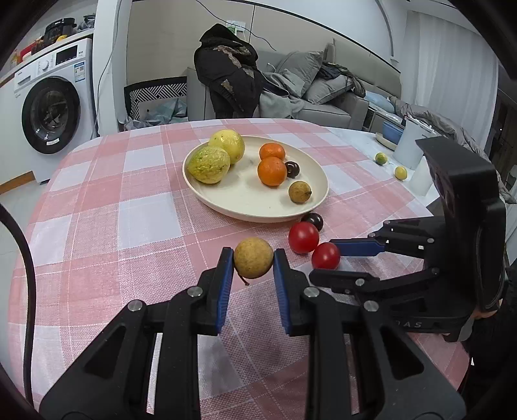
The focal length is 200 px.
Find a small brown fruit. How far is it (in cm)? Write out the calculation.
Position in the image: (300, 191)
Edge pixels: (296, 181), (303, 202)
Size in pixels = √((303 − 296)² + (202 − 181)²) = 22 px
Physical size ≈ 2.8 cm
Distance = focal length × physical size / size in pixels = 200 × 2.8 / 22 = 25.5 cm
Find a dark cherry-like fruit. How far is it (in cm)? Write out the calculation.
Position in the image: (315, 219)
Edge pixels: (305, 214), (323, 225)
Size in pixels = √((323 − 305)² + (225 − 214)²) = 21 px
Physical size ≈ 2.3 cm
Distance = focal length × physical size / size in pixels = 200 × 2.3 / 21 = 21.9 cm
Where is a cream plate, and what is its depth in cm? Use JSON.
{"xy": [241, 197], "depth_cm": 24.8}
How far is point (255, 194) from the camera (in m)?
0.256
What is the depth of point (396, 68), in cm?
207.7
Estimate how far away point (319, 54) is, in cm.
110.5
